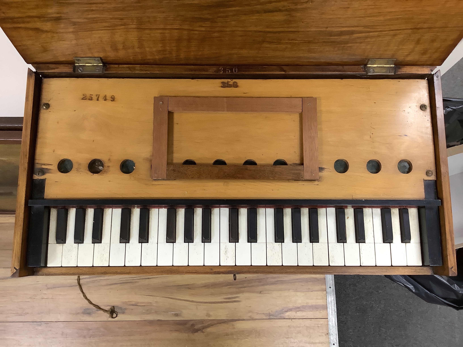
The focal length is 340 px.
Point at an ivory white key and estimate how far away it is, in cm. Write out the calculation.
Location: (351, 241)
Edges: (348, 207), (352, 265)
Size in pixels = sqrt((352 - 348)^2 + (265 - 207)^2) = 58 px
True size ≈ 8.6 cm
Distance from the camera = focal length * true size / size in pixels = 340 * 8.6 / 58 = 50.4 cm
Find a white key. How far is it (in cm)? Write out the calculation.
Location: (52, 242)
Edges: (52, 208), (54, 266)
Size in pixels = sqrt((54 - 52)^2 + (266 - 208)^2) = 58 px
True size ≈ 8.4 cm
Distance from the camera = focal length * true size / size in pixels = 340 * 8.4 / 58 = 49.2 cm
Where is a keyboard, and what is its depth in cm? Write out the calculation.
Location: (239, 236)
Edges: (30, 239), (439, 236)
Size in pixels = sqrt((439 - 30)^2 + (239 - 236)^2) = 409 px
True size ≈ 59.9 cm
Distance from the camera = focal length * true size / size in pixels = 340 * 59.9 / 409 = 49.8 cm
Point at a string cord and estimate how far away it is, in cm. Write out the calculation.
Location: (108, 312)
Edges: (77, 284), (115, 317)
Size in pixels = sqrt((115 - 77)^2 + (317 - 284)^2) = 50 px
True size ≈ 9.4 cm
Distance from the camera = focal length * true size / size in pixels = 340 * 9.4 / 50 = 63.9 cm
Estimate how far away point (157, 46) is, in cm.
48.8
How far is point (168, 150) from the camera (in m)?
0.508
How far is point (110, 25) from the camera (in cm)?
46.3
